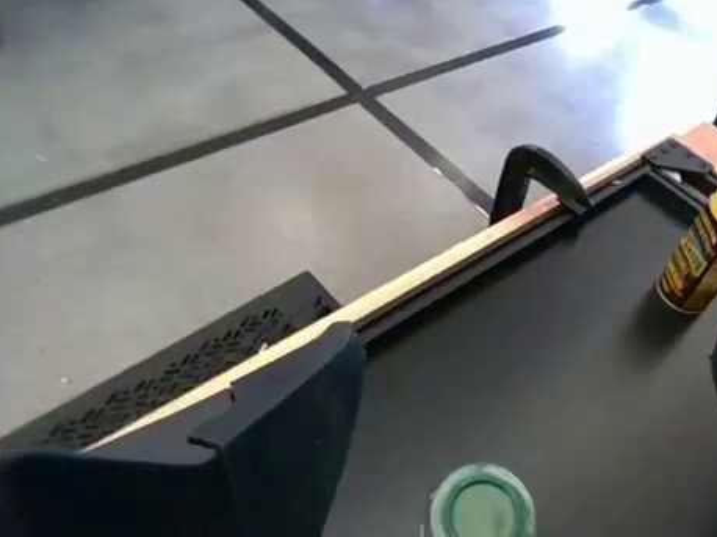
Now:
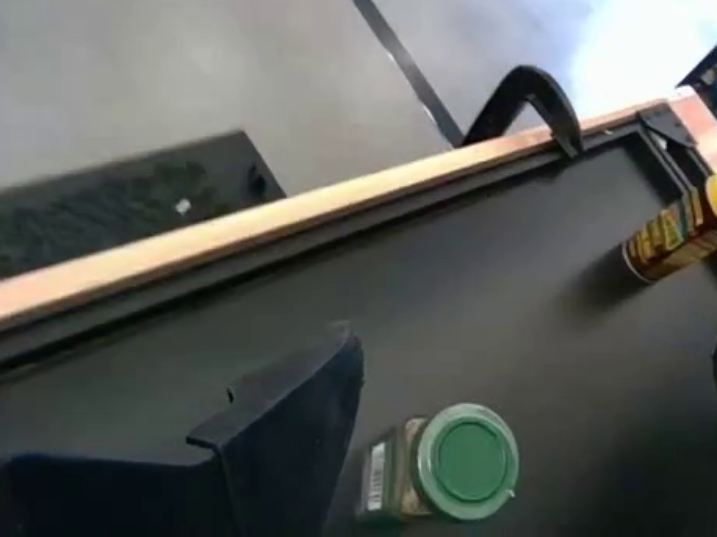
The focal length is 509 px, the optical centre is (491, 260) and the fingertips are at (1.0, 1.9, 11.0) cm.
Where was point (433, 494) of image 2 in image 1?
out of view
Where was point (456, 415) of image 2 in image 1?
[465, 475]
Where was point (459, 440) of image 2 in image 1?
[470, 499]
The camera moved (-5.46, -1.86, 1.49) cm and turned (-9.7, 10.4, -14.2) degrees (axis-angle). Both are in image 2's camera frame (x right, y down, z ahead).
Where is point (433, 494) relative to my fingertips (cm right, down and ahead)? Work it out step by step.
Match in image 1: out of view, so can't triangulate
Depth by eye ~ 19.4 cm
Right of the camera = (x - centre x) * depth / focal length = (433 - 491) * 19.4 / 509 = -2.2 cm
Down from the camera = (y - centre y) * depth / focal length = (494 - 260) * 19.4 / 509 = 8.9 cm
Offset = (right, down, depth) - fingertips = (-2.2, 8.9, 19.4) - (1.0, 1.9, 11.0) = (-3.2, 7.0, 8.4) cm
Between the fingers? no
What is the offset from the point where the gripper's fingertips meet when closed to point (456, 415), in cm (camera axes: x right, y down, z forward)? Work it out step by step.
Match in image 1: (465, 475)
Lens distortion: small
Without the rotation = (465, 475) rotated by (9.7, -10.4, 14.2) degrees = (334, 362)
Parallax in x = 334 - 456 = -122 px
Pixels from centre = 334 - 491 = -157 px
Depth = (focal length * move right - pixels from centre * move ahead) / parallax = (509 * (-5.46) - (-157) * 1.49) / (-122) = (-2779.14 - (-233.93)) / (-122) = -2545.21 / (-122) = 20.9 cm
Right of the camera = (x - centre x) * depth / focal length = (456 - 491) * 20.9 / 509 = -1.4 cm
Down from the camera = (y - centre y) * depth / focal length = (415 - 260) * 20.9 / 509 = 6.4 cm
Offset = (right, down, depth) - fingertips = (-1.4, 6.4, 20.9) - (1.0, 1.9, 11.0) = (-2.4, 4.5, 9.9) cm
Between the fingers? no
